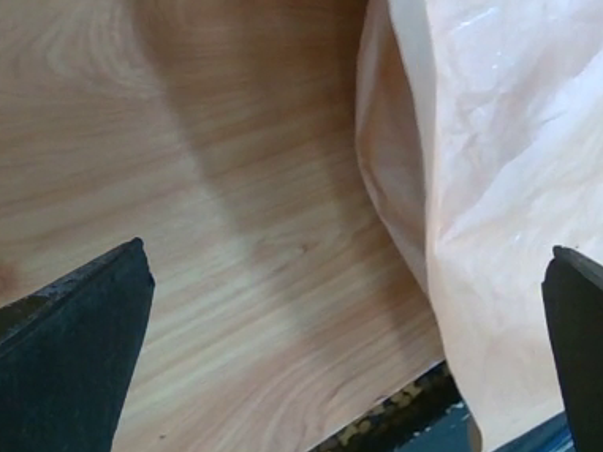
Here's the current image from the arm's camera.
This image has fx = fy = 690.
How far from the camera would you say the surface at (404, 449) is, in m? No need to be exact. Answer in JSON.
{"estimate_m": 0.30}
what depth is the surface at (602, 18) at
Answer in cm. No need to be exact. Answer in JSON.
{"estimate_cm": 19}
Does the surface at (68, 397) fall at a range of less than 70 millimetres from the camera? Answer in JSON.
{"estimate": false}
